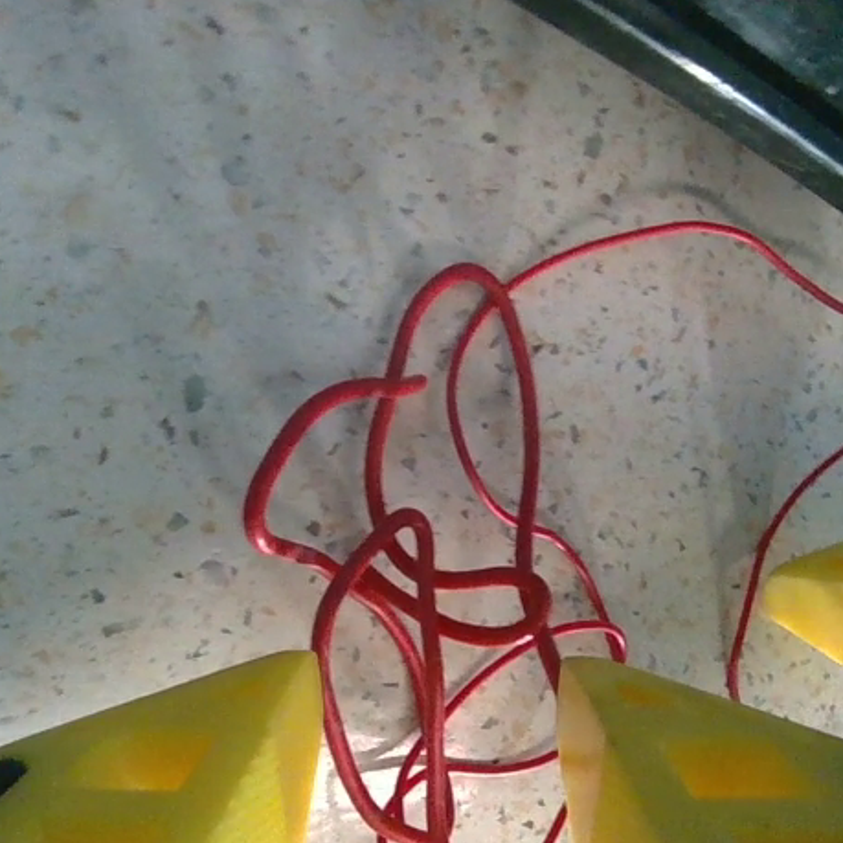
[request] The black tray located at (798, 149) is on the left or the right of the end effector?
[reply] Right
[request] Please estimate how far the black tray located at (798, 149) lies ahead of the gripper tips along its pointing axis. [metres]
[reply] 0.057 m
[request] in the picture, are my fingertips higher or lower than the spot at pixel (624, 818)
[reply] Higher
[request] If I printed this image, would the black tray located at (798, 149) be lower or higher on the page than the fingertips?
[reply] Higher
